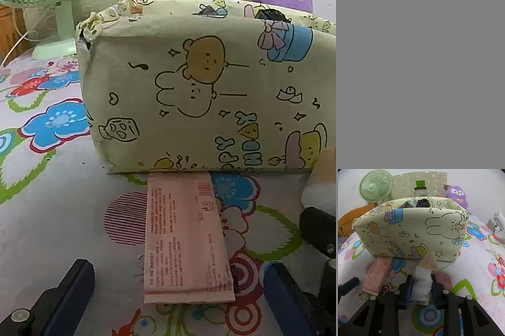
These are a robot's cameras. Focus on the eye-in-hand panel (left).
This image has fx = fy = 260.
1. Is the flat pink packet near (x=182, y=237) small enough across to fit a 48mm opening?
yes
